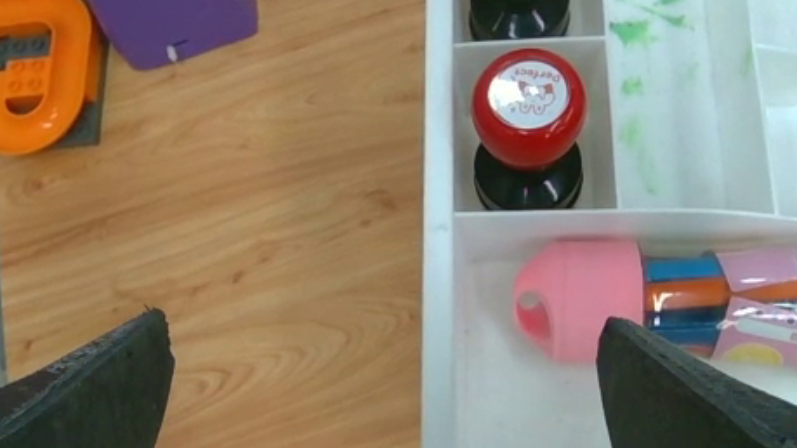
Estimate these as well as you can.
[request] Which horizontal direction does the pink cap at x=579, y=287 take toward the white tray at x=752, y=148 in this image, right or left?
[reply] Right
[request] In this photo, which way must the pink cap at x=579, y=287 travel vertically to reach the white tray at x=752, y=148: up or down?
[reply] Up
